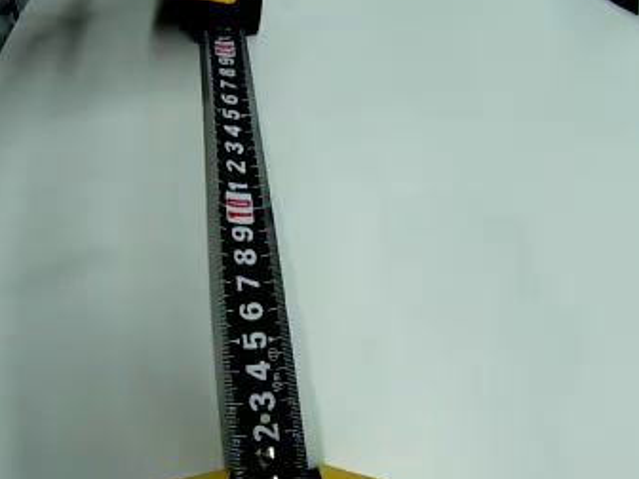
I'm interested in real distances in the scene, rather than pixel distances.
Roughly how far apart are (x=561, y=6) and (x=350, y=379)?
34.7 cm

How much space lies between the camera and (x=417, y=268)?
0.149 m

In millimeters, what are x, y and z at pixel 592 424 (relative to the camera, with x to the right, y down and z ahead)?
(117, 73, 127)

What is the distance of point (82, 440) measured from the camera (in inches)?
4.44

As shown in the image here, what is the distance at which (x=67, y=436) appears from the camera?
11.2 cm

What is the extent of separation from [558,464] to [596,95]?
22.1 centimetres

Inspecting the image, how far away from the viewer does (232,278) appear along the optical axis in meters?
0.124

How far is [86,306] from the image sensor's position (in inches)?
5.27

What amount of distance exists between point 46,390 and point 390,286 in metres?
0.137

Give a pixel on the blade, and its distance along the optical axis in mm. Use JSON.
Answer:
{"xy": [242, 225], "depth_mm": 133}

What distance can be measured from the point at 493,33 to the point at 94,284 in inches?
10.46

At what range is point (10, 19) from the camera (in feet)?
0.775

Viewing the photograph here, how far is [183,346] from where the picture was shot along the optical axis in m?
0.131

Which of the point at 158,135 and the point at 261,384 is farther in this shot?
the point at 158,135

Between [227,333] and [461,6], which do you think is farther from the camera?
[461,6]

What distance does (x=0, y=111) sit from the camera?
0.178 meters

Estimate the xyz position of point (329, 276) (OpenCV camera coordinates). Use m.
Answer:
(0.004, 0.013, 0.145)

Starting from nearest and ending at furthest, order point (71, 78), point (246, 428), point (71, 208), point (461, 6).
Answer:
point (246, 428)
point (71, 208)
point (71, 78)
point (461, 6)
